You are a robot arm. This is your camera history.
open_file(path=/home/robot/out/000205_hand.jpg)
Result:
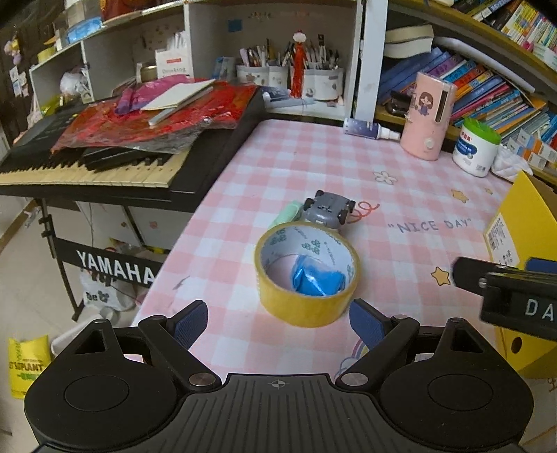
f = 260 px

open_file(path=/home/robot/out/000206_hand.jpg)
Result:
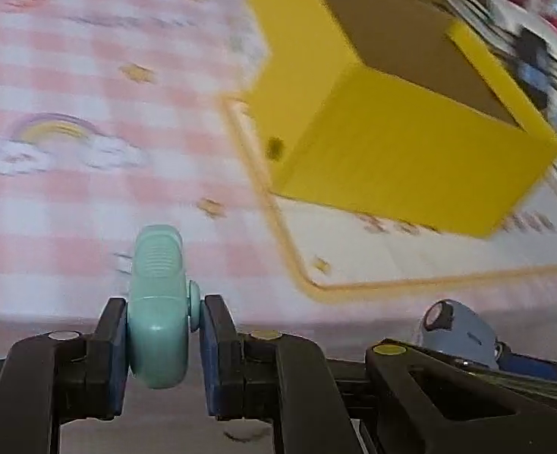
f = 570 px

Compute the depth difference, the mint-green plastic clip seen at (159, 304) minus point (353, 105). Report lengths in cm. -23.8cm
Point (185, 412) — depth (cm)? 33.2cm
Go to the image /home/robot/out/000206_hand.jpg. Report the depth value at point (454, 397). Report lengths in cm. 9.0cm
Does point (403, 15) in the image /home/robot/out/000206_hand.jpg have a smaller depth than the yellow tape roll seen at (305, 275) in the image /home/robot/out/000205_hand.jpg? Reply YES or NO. NO
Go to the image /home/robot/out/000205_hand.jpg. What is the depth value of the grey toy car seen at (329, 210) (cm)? 24.4cm
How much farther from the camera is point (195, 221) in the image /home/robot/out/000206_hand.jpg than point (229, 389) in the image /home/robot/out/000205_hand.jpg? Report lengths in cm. 29.7cm
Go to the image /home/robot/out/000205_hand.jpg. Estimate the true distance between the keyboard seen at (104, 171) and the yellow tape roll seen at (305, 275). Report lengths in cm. 38.6cm
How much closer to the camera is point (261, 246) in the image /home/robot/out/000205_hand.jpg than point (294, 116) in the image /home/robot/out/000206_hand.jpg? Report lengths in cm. 17.5cm
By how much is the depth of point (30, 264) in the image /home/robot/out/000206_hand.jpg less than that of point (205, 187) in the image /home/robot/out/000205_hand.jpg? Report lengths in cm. 7.4cm
